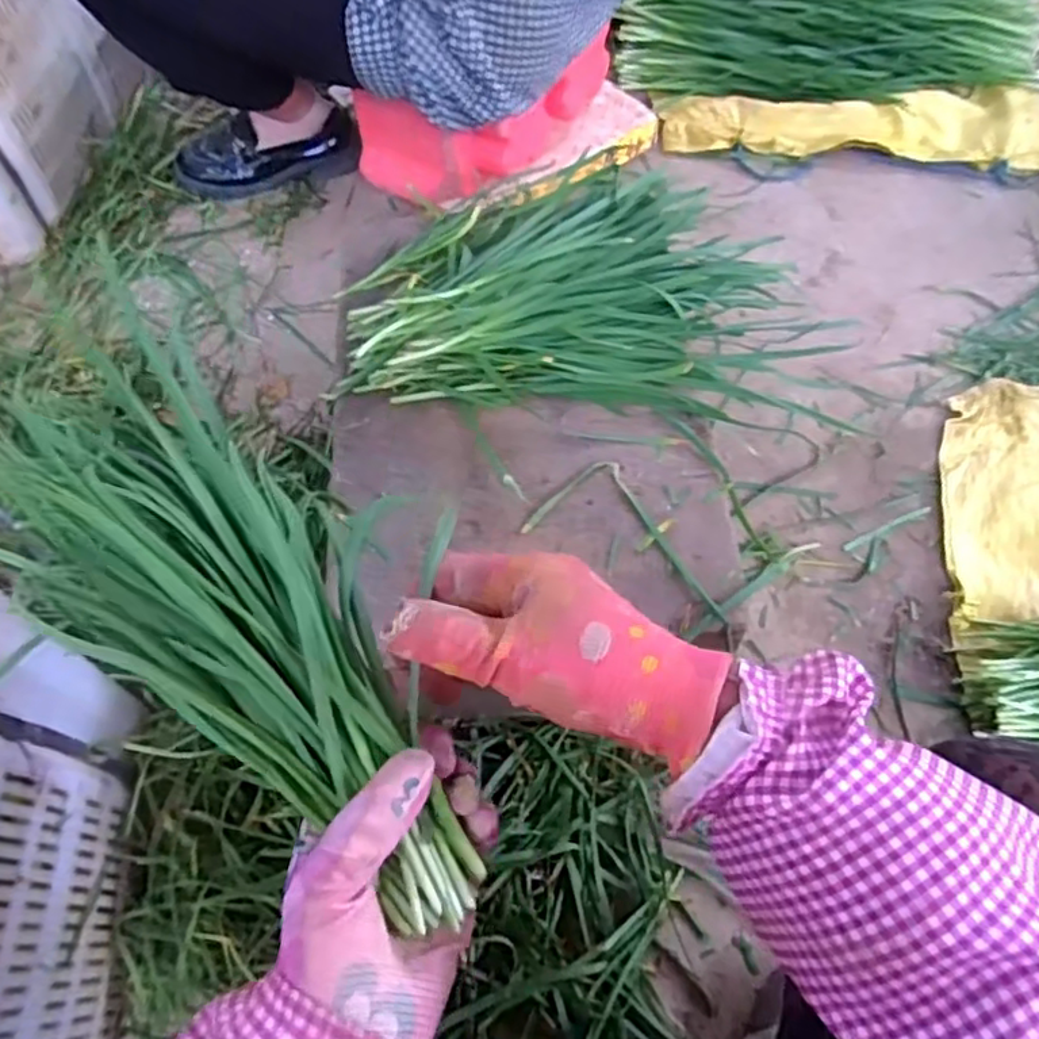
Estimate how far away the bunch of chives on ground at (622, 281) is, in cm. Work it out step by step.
Endpoints: (346, 323), (840, 349)
Physical size ≈ 41.5 cm
Apparent size = √((840 - 346)² + (349 - 323)²) = 495 px
Focal length ≈ 770 px
Distance from the camera = focal length × physical size / apparent size = 770 × 41.5 / 495 = 64.6 cm
